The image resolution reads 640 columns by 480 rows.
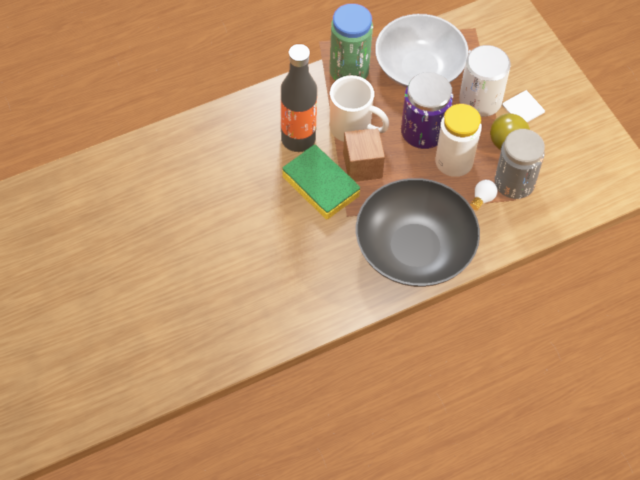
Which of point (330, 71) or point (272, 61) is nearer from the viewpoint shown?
point (330, 71)

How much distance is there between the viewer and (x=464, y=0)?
3.60m

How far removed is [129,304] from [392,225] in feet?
1.45

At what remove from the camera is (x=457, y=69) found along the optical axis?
89.99 inches

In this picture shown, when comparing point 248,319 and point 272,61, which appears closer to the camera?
point 248,319

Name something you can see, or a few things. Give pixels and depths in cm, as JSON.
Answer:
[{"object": "tile", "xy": [524, 106], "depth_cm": 227.3}]

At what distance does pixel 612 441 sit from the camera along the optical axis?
9.701 feet

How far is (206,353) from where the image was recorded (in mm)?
2029

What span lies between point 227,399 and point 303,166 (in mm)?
967

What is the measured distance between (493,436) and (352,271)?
3.265 feet

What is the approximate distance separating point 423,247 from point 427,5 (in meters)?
1.61

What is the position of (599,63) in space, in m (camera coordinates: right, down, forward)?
(0.744, -0.470, 3.499)

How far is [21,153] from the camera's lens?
3.32 m

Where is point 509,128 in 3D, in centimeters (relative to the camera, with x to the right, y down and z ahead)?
(31.4, -18.5, 217.6)

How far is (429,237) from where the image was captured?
2.14 meters

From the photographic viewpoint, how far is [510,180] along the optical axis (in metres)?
2.13

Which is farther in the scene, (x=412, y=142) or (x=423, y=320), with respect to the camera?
(x=423, y=320)

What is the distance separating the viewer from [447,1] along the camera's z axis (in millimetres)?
3597
